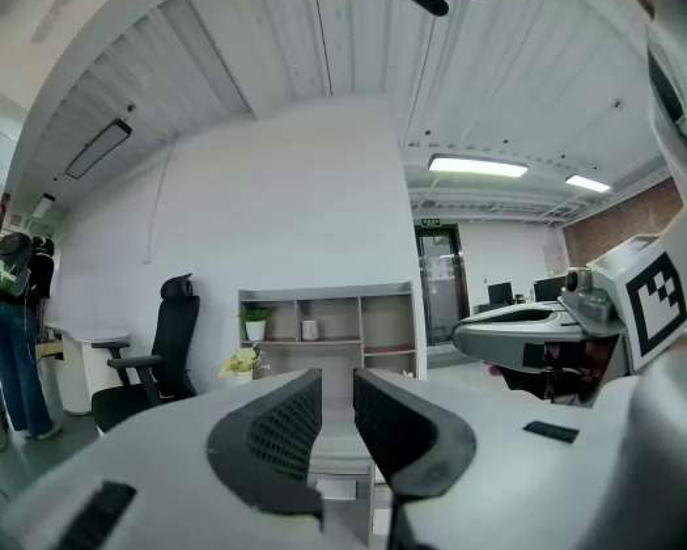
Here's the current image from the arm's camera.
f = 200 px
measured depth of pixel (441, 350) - 3.17m
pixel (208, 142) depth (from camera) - 1.32m
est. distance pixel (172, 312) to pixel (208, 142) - 1.45m
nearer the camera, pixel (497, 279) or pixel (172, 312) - pixel (172, 312)
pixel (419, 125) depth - 1.72m
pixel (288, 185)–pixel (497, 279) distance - 4.34m
